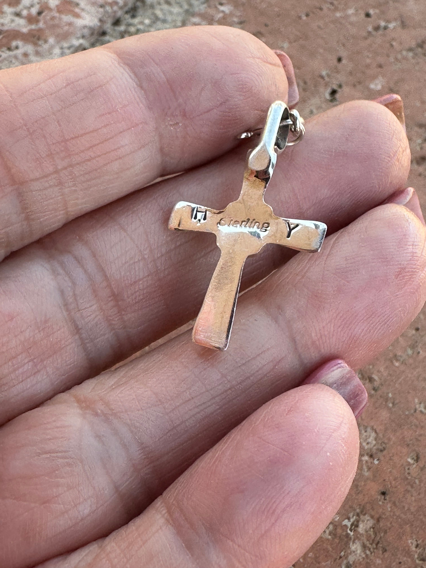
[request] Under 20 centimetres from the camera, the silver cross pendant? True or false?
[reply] true
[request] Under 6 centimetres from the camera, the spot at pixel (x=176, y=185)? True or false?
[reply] false
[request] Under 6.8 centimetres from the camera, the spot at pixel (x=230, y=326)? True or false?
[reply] false
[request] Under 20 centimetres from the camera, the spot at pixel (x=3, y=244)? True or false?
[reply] true
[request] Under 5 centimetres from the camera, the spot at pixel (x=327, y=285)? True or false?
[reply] false
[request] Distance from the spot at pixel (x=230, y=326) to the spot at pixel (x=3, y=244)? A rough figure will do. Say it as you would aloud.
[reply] three centimetres
